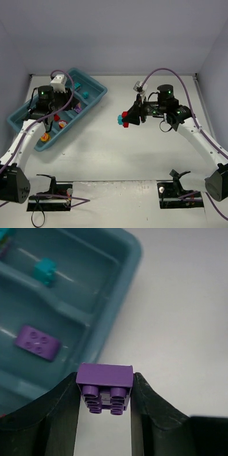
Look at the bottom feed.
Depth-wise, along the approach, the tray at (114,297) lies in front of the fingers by 6.3 inches.
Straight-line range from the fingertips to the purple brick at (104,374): 0.9 inches.
